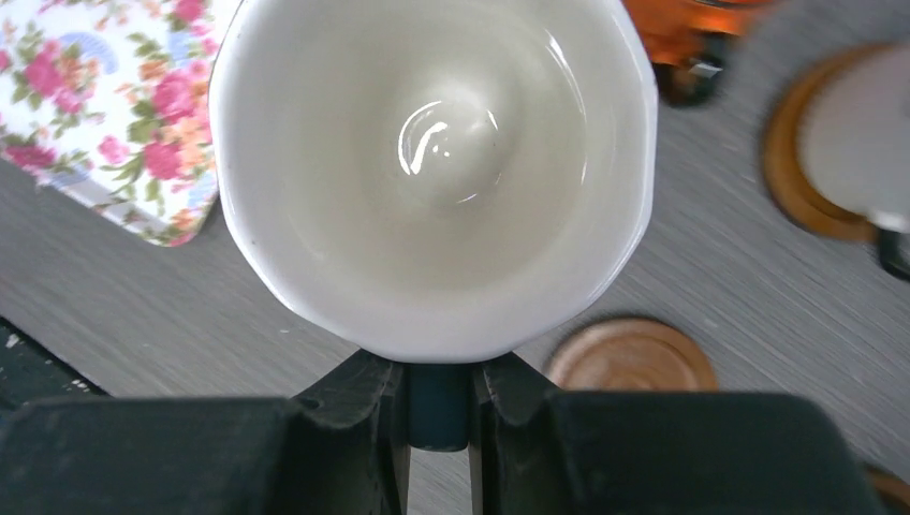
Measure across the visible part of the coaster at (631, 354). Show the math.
Physical span ≈ 9.2 cm
Opposite edges: (554, 352), (705, 354)
Apparent span = sqrt((705 - 554)^2 + (354 - 352)^2) = 151 px
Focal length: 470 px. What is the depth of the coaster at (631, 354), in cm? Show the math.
Depth = focal length * physical span / apparent span = 470 * 9.2 / 151 = 28.6 cm
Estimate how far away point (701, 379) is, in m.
0.29
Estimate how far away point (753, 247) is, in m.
0.28
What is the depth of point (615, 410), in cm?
3.4
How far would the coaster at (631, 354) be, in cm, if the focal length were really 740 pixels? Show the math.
Depth = focal length * physical span / apparent span = 740 * 9.2 / 151 = 45.1 cm
